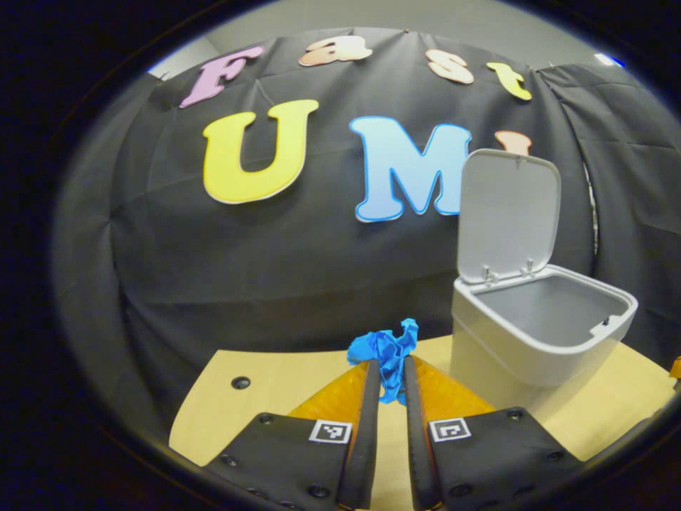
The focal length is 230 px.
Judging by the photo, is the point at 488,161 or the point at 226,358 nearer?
the point at 488,161

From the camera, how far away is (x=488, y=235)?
266 millimetres

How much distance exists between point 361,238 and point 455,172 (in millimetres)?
344

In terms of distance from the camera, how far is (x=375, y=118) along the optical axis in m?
0.503

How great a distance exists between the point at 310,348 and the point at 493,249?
0.602 m

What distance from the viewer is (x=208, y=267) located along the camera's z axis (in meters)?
0.571

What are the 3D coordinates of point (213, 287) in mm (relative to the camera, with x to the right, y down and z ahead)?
(-377, 99, 585)

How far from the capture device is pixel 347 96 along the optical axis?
0.490 meters

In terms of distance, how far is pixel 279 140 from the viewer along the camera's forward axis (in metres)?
0.511

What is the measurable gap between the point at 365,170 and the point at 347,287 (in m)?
0.351

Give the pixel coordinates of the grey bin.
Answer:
[542,330]

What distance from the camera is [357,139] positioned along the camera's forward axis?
0.517m

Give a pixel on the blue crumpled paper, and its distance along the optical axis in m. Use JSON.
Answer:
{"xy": [386, 351], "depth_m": 0.134}

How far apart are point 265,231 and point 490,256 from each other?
0.500 meters

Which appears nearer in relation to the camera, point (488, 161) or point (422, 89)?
point (488, 161)

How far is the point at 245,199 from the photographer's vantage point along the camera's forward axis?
540 mm

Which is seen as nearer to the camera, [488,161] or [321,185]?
[488,161]

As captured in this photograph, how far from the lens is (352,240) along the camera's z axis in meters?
0.576

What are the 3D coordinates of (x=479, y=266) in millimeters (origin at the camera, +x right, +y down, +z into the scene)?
(192, 17, 274)
